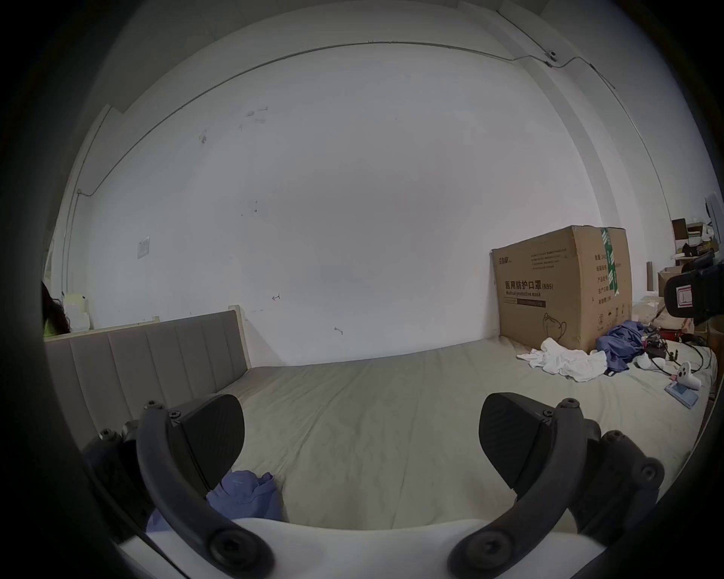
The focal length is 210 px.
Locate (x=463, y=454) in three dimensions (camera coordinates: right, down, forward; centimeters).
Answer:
(21.0, 34.1, 32.5)

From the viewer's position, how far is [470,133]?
107.1 cm

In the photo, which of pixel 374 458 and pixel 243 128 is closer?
pixel 374 458

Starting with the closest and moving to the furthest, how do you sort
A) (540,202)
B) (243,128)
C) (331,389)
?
(331,389), (540,202), (243,128)

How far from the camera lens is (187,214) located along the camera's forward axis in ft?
3.880

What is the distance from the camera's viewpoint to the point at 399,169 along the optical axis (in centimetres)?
110.8

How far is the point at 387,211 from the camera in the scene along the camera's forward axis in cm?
111.5

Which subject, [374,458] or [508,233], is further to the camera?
[508,233]

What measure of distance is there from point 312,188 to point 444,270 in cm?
88.6

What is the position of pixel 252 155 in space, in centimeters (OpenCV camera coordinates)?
(-75.2, -92.7, 115.5)

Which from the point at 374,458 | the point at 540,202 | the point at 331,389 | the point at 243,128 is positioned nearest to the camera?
the point at 374,458

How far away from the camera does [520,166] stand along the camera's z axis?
41.37 inches

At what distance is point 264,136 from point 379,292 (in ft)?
4.419

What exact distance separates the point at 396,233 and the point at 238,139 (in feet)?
4.528

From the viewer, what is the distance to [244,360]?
3.571 ft

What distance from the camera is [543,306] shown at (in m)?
0.689

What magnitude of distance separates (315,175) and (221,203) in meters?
0.683

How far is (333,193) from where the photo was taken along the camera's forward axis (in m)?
1.129

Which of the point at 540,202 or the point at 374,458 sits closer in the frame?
the point at 374,458

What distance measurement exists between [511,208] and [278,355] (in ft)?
5.519

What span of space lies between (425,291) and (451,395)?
2.046 feet

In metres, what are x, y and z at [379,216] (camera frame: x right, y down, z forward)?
(0.095, -0.402, 1.117)

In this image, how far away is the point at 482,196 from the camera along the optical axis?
1081 millimetres
